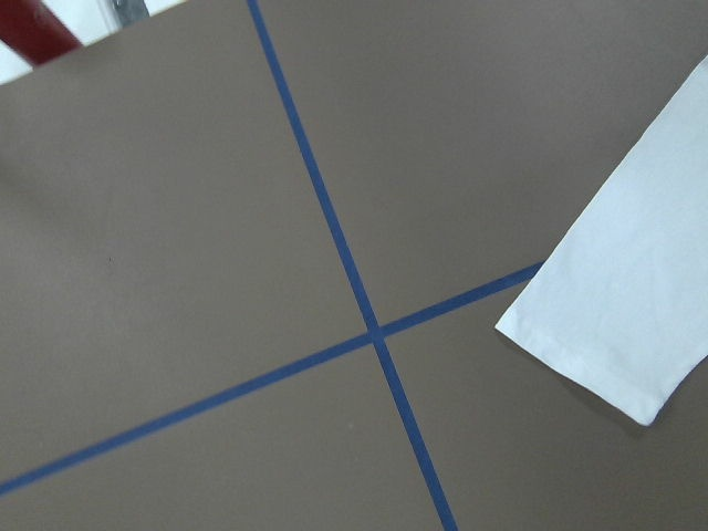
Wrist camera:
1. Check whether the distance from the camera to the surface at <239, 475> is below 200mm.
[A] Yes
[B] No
[B]
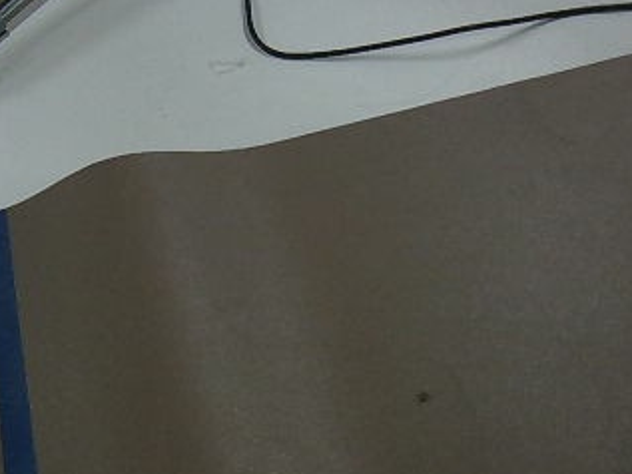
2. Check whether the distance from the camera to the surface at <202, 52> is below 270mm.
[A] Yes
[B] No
[B]
